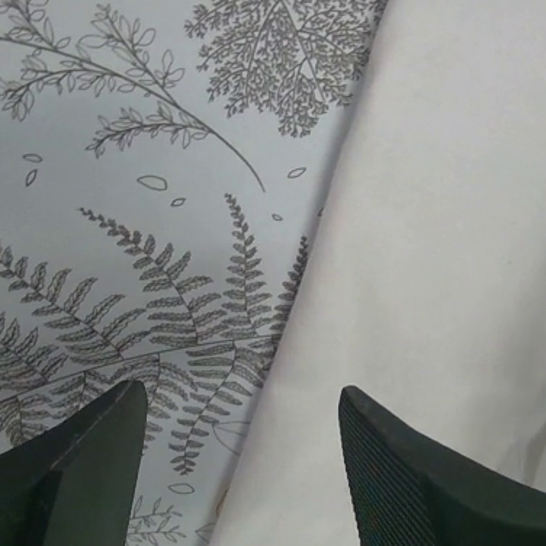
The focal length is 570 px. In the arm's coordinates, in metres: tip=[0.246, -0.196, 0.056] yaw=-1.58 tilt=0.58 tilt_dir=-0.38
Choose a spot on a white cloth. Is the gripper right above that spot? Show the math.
White cloth: pixel (530, 102)
Spot straight below the gripper: (209, 341)
Error right in the image ≈ 0.104 m
Error up in the image ≈ 0.075 m
Image right, in the arm's axes = (cos(yaw), sin(yaw)) = (cos(-1.58), sin(-1.58)) = (-0.009, -1.000)
Image up, in the arm's axes = (-sin(yaw), cos(yaw)) = (1.000, -0.009)
Move = error right × image right + error up × image up = 0.104 × (-0.009, -1.000) + 0.075 × (1.000, -0.009) = (0.074, -0.105) m
New position = tip + move = (0.246, -0.196) + (0.074, -0.105) = (0.320, -0.301) m
Length of the move = √(0.074² + (-0.105)²) = 0.128 m
Lined up (within 0.02 m)? 0.128 ≥ 0.02, so no
